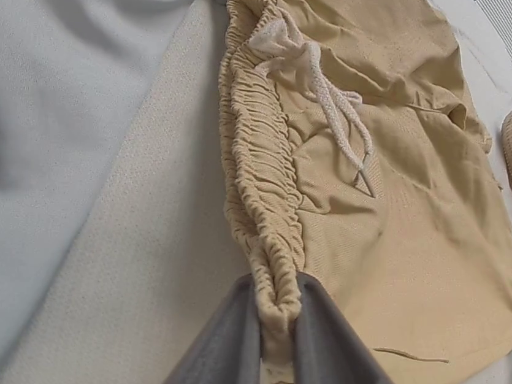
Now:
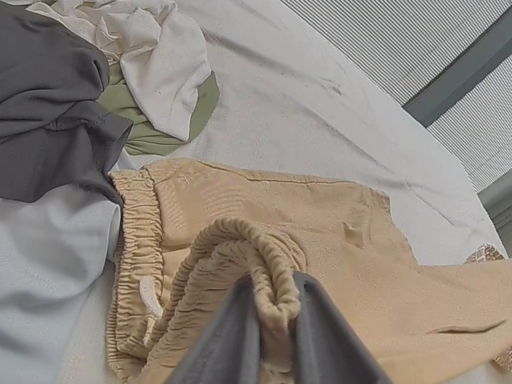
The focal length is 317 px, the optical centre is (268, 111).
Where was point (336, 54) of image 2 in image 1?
out of view
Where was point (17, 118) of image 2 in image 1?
out of view
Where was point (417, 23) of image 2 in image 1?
out of view
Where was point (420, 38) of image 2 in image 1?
out of view
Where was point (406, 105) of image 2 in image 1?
out of view
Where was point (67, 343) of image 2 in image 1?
[159, 59]
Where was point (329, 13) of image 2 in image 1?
out of view
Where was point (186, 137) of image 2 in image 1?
out of view
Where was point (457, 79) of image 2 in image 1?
out of view
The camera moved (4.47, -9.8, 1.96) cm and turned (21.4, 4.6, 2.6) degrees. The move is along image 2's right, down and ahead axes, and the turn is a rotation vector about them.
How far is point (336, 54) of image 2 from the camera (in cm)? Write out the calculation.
Same point in image 1: out of view, so can't triangulate
Depth ~ 112.0 cm
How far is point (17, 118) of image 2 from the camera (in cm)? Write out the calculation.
Same point in image 1: out of view, so can't triangulate
Depth ~ 16.6 cm
